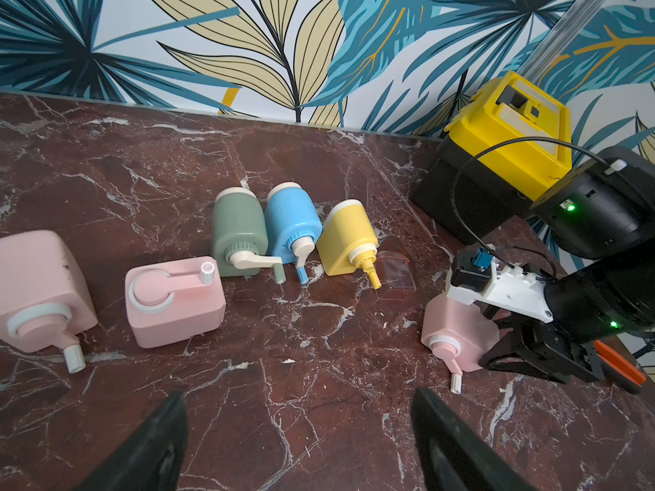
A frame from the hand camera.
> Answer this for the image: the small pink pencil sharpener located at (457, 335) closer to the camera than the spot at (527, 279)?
No.
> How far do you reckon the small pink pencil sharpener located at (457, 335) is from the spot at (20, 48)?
27 inches.
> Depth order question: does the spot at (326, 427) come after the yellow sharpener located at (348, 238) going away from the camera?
No.
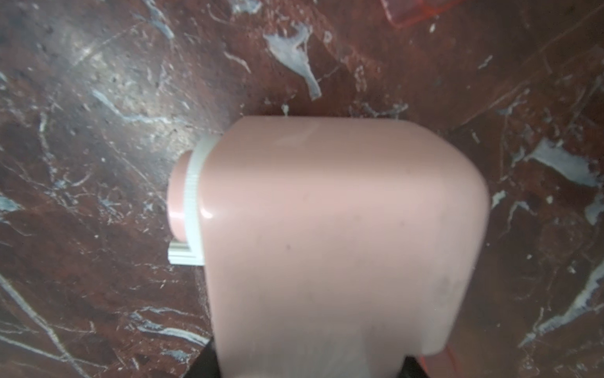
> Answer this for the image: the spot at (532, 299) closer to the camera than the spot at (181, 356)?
Yes.
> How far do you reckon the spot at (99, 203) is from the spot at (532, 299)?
8 inches.
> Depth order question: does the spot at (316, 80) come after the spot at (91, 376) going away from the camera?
No.
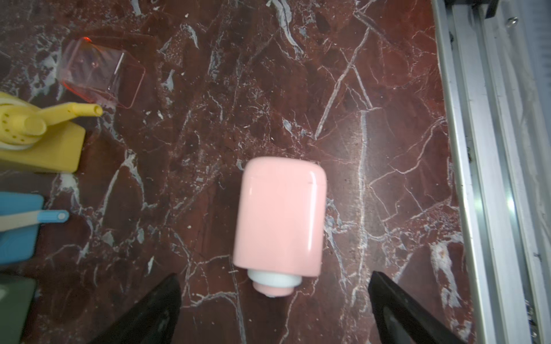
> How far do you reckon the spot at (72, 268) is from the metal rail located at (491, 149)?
17 inches.
